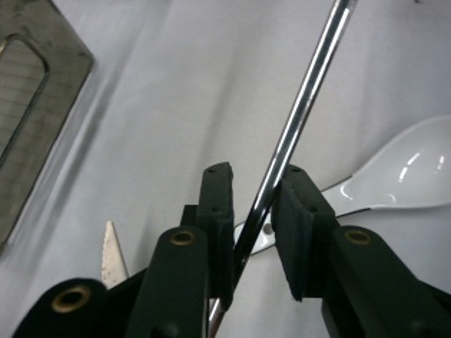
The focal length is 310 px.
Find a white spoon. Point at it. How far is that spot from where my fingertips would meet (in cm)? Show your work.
Where the fingertips would meet: at (252, 187), depth ≈ 11.4 cm
White spoon: at (440, 162), depth ≈ 15.0 cm
Ahead = object depth − fingertip depth = 15.0 − 11.4 = 3.6 cm
Right of the fingertips ≈ 9.5 cm
Down from the fingertips ≈ -0.9 cm
Total distance = √(ahead² + right² + down²) = √(3.6² + 9.5² + (-0.9)²) = 10.2 cm
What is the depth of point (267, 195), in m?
0.094
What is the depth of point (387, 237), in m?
0.157
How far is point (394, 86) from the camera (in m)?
0.185
